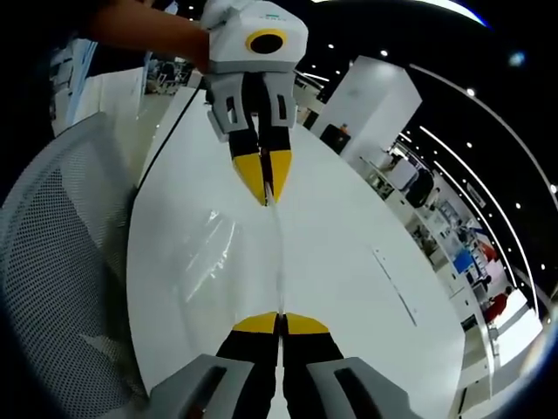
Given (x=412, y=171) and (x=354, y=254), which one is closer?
(x=354, y=254)

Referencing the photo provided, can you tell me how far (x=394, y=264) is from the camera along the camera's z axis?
0.528m

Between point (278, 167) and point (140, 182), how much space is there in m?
0.290

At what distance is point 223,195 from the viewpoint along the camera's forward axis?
0.367 metres

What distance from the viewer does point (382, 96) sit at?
194.2 centimetres

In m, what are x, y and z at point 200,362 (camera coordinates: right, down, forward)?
(-0.030, 0.053, 0.050)

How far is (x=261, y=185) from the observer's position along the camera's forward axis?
0.166 m

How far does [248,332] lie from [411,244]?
0.993 meters

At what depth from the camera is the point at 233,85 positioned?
131 mm

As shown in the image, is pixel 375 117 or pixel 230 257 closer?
pixel 230 257

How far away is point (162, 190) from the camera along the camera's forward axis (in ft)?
0.958

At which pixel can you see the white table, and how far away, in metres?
(349, 244), 0.467 metres

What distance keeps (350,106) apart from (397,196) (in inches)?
64.12

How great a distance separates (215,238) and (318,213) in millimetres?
305

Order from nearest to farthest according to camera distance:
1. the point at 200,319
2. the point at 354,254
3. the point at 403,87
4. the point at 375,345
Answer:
the point at 200,319, the point at 375,345, the point at 354,254, the point at 403,87

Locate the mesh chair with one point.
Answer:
(61, 262)

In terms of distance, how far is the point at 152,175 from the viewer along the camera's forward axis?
0.301 m

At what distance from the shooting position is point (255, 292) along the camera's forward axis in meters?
0.252

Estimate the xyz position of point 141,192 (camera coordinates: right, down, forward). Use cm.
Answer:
(-25.1, -5.5, 26.3)

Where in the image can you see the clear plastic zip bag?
(209, 255)
